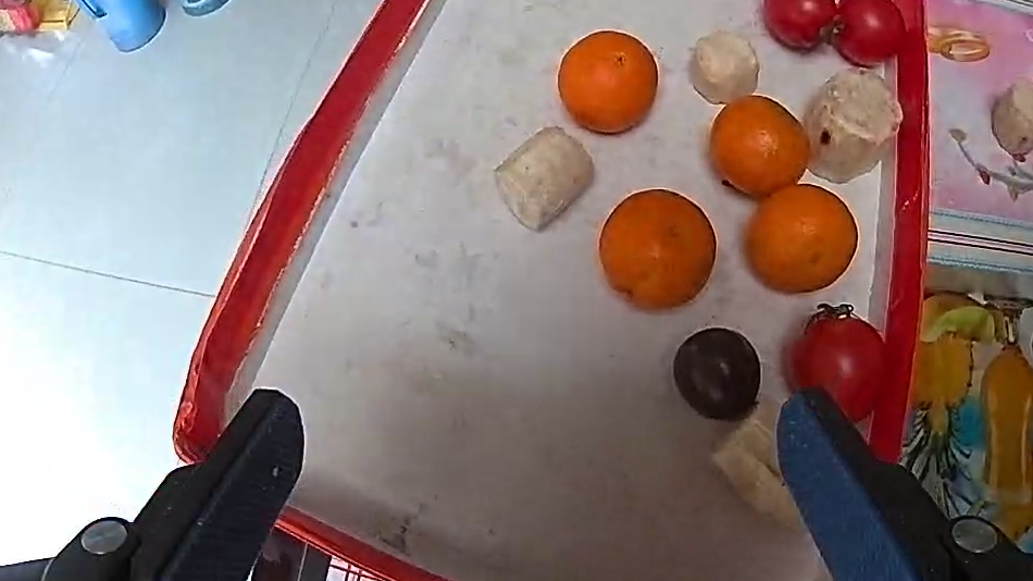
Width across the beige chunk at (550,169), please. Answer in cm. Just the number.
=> 3.2
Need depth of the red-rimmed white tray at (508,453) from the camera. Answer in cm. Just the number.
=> 19.3
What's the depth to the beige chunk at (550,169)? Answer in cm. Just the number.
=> 21.5
